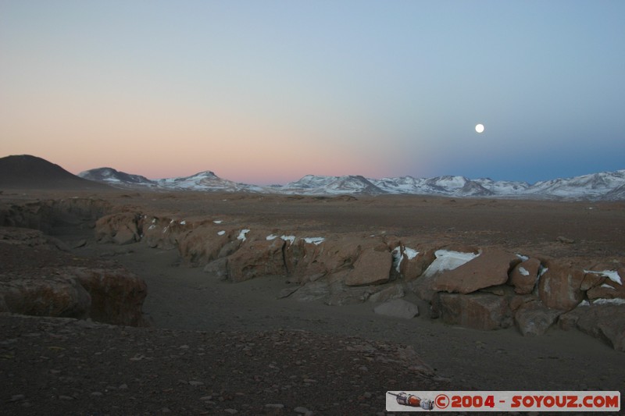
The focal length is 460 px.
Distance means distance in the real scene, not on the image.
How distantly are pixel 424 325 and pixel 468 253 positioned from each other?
247cm

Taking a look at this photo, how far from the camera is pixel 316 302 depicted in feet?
41.2

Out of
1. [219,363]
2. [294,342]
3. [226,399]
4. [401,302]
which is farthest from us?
[401,302]

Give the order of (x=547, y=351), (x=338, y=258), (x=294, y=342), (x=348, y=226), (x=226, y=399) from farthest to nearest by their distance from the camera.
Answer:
(x=348, y=226) → (x=338, y=258) → (x=547, y=351) → (x=294, y=342) → (x=226, y=399)

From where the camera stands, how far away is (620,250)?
10.8 m

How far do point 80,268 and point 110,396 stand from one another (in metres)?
5.46

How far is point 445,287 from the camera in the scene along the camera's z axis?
10.6 m

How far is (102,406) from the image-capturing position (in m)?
3.80

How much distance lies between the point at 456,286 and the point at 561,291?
209cm

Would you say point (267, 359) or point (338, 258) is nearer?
point (267, 359)

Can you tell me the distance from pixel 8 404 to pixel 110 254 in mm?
20260

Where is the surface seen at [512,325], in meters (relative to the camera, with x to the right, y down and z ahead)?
(4.17, 2.44, 9.56)

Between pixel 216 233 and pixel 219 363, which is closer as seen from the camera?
pixel 219 363

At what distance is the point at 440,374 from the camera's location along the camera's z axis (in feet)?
20.2

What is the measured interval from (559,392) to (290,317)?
21.9 ft

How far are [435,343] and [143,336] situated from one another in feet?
18.2

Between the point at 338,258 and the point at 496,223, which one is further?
the point at 496,223

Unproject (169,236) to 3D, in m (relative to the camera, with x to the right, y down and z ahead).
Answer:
(-7.38, 1.46, 23.81)

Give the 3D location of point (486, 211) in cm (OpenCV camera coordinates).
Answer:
(1087, 24, 2875)

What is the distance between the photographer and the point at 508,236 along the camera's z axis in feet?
45.5

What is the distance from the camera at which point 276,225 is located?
19.2 m

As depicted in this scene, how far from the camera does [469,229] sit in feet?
53.6

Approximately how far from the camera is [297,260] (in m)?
15.6
